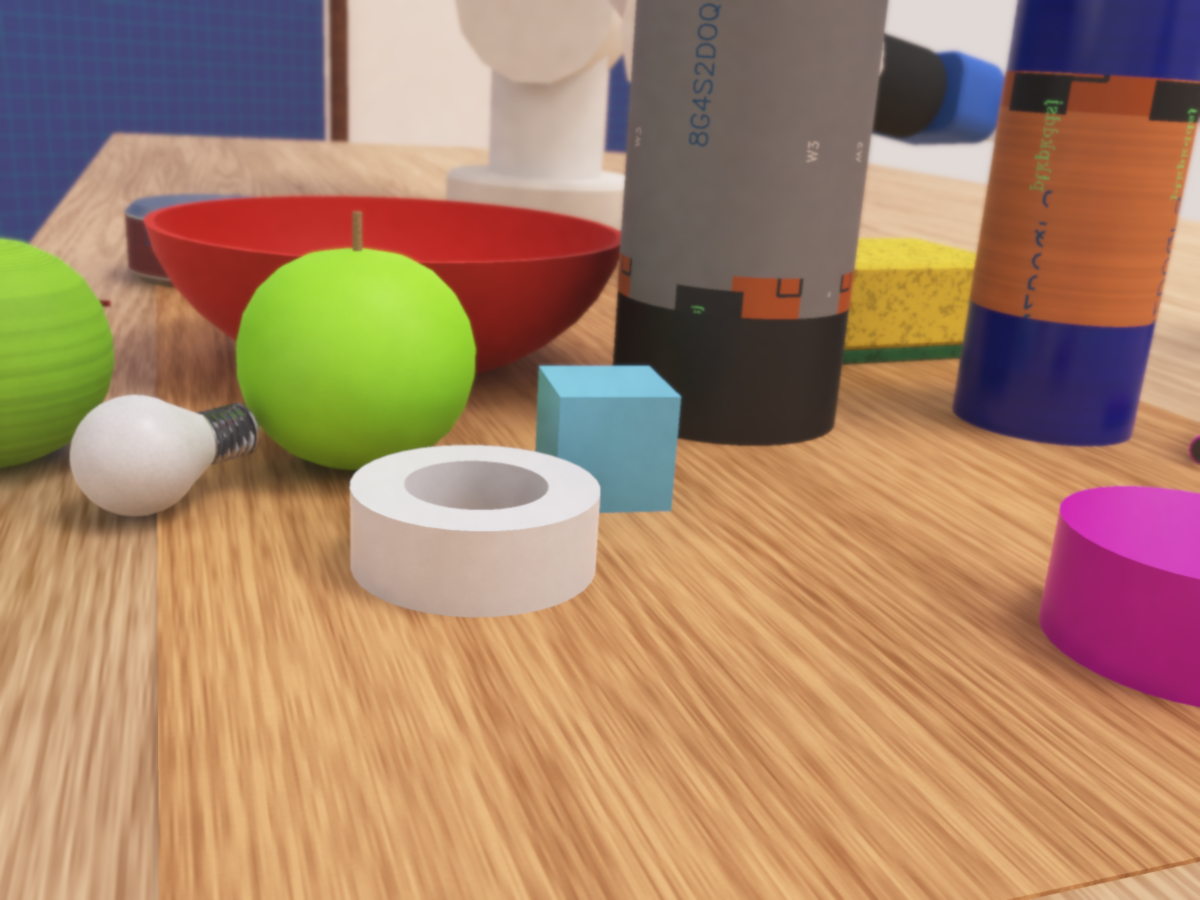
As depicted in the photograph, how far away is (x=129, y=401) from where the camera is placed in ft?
0.888

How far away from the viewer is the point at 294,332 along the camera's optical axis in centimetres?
28.8

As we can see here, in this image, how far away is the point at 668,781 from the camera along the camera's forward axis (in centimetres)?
18.8

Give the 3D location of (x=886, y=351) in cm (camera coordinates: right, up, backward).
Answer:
(11.7, 4.0, -47.9)

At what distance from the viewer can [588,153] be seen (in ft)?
2.634

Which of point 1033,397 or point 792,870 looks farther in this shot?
point 1033,397

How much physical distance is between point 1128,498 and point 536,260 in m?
0.187

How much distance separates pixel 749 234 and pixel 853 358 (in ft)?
0.481

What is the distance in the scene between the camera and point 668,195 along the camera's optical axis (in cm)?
34.7

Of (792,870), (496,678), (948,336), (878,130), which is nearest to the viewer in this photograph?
(792,870)

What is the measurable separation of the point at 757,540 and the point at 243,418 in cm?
13.3

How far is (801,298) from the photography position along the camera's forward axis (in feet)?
1.150

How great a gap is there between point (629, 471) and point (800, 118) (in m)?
0.116

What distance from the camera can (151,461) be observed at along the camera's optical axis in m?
0.266

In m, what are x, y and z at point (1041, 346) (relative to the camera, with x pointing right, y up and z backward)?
(0.142, 0.033, -0.376)

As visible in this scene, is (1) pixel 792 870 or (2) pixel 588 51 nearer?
(1) pixel 792 870

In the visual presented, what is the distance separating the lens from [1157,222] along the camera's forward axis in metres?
0.364
